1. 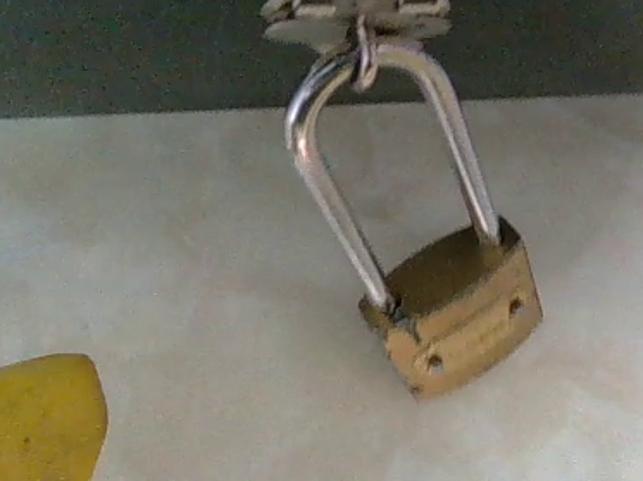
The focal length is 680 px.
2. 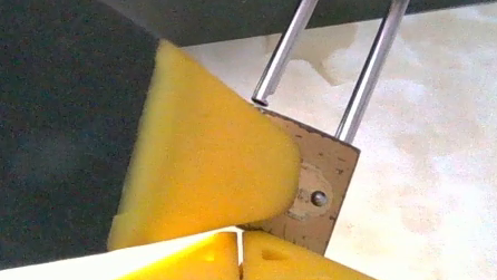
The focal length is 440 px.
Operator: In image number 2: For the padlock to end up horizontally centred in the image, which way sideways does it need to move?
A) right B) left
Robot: B)
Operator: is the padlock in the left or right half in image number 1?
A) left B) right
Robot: B)
